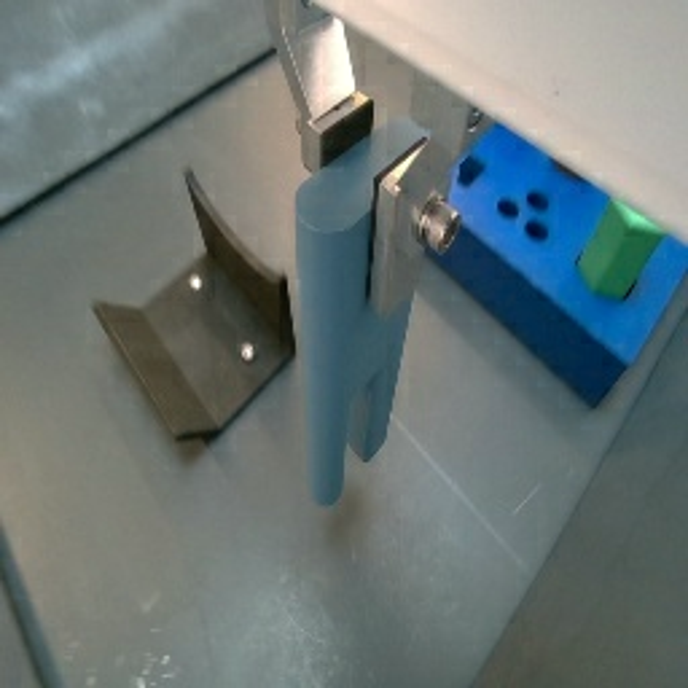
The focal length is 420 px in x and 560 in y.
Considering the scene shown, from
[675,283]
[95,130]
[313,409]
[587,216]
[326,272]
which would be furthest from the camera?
[95,130]

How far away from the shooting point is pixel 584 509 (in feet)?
0.906

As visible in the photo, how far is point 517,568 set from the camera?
27.3cm

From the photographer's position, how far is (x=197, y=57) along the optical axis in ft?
1.605

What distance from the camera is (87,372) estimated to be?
0.342 meters

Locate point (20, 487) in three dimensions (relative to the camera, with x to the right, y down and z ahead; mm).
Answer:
(-229, 77, 302)

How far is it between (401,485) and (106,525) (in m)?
0.207

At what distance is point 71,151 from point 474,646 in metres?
0.496

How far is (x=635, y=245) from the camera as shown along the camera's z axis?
0.271m

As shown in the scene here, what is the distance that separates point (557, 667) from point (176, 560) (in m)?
0.233

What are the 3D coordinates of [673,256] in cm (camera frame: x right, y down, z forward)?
(25.7, -5.2, 31.8)

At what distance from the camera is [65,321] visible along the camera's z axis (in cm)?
36.4

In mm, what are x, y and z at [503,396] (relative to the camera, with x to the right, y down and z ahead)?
(130, 29, 326)

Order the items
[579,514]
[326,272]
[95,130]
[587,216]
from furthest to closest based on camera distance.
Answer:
[95,130] > [587,216] > [579,514] > [326,272]

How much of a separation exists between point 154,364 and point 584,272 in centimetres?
32.5

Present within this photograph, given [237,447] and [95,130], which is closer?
[237,447]

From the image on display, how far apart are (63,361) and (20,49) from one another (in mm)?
253

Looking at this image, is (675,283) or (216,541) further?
(675,283)

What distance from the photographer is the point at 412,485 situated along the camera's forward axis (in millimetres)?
298

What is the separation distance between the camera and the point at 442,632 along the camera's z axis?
259mm

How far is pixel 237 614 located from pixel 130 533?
0.288 feet

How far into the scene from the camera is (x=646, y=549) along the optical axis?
0.236 m

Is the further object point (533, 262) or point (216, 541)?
point (533, 262)
